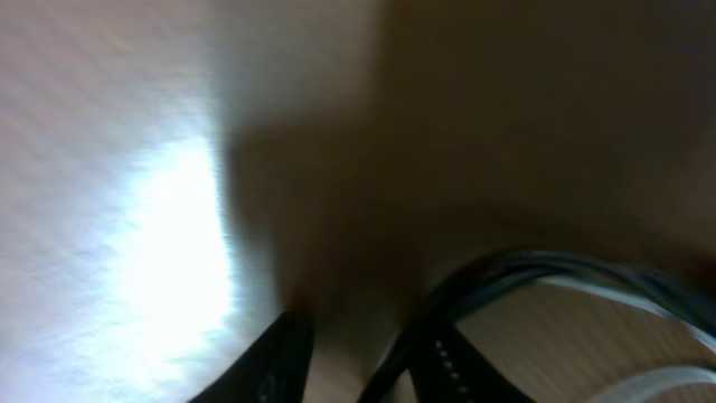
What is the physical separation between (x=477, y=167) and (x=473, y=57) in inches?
0.94

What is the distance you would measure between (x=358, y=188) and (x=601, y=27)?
2.42 inches

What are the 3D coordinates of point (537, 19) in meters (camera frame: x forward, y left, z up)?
(0.073, -0.036, 0.037)

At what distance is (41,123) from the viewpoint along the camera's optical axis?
7.1cm

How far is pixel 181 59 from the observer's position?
0.227ft

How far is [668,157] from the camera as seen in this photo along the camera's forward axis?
0.290ft

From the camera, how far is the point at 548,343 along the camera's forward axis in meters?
0.11

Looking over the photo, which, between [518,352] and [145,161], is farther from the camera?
[518,352]

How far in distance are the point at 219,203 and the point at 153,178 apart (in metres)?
0.01

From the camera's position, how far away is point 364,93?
7.5 centimetres

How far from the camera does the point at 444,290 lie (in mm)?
96

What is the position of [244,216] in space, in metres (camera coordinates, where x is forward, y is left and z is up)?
(0.083, 0.027, -0.003)

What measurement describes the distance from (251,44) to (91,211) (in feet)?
0.17

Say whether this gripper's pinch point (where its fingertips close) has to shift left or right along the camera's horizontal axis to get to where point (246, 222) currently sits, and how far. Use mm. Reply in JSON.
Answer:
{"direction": "left", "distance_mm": 25}

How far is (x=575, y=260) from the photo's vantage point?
0.10 m

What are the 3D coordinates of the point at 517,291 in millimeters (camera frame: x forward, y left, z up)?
(99, -43, -24)

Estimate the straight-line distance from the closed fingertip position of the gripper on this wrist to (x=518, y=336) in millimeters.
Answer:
49

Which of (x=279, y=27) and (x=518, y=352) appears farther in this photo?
(x=518, y=352)

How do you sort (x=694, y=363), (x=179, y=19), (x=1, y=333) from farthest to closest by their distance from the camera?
(x=694, y=363) → (x=1, y=333) → (x=179, y=19)

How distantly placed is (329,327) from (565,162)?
0.07 meters

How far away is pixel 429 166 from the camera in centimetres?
8.3

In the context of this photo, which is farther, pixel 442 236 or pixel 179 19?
pixel 442 236

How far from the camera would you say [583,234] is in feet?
0.31

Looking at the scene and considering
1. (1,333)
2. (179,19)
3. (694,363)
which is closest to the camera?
(179,19)

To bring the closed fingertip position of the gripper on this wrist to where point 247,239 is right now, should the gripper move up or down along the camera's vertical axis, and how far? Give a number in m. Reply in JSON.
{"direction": "up", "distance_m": 0.025}

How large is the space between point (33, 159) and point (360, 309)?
8.0 cm

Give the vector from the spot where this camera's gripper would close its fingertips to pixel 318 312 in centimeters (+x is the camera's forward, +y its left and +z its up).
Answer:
(0.0, 1.0, 0.5)
